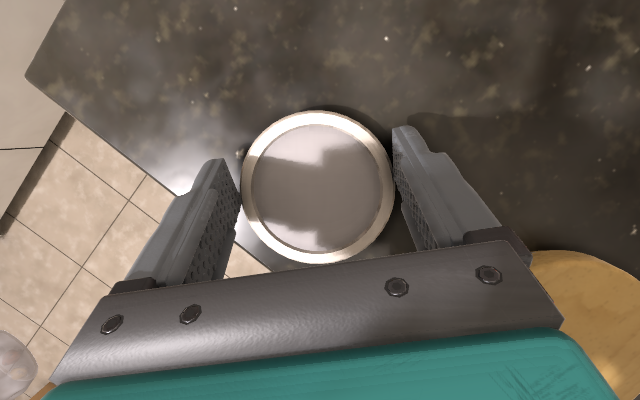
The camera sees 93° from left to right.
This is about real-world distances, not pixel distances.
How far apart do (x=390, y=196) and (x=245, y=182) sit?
0.245 ft

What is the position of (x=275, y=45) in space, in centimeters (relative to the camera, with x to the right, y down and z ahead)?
(-2.3, -7.8, 15.4)

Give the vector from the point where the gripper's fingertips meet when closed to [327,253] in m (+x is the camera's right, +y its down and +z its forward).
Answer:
(0.008, 0.045, 0.010)

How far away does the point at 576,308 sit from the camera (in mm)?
150

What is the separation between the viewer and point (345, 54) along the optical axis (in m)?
0.153

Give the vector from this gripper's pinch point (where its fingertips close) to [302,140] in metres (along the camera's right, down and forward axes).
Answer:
(-0.005, -0.014, 0.000)

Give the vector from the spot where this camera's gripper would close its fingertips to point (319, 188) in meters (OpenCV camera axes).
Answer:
(0.004, 0.010, 0.005)

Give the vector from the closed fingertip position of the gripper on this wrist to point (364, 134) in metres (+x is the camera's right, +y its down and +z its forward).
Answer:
(0.026, -0.016, -0.004)

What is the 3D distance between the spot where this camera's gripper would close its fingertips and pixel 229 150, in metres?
0.049

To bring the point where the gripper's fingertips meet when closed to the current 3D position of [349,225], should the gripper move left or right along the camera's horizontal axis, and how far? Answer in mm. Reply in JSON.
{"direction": "right", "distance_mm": 20}

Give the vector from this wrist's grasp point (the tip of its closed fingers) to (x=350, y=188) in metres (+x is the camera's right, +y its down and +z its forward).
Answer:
(0.020, 0.010, 0.004)

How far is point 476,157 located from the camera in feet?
0.529

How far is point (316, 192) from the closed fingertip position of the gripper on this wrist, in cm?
1.4

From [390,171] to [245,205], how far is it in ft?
0.251

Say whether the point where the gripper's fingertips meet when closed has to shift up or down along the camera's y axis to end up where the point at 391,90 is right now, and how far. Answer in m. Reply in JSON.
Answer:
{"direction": "up", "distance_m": 0.040}

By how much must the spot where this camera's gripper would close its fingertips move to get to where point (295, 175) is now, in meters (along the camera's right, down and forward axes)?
(-0.008, 0.004, 0.004)

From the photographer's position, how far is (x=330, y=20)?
0.150 metres

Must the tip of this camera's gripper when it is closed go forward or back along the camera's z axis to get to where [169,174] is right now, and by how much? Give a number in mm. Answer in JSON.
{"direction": "forward", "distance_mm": 19}

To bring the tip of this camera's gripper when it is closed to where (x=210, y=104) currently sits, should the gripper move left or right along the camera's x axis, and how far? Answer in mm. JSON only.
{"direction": "left", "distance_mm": 54}

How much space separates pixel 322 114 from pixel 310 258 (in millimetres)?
75
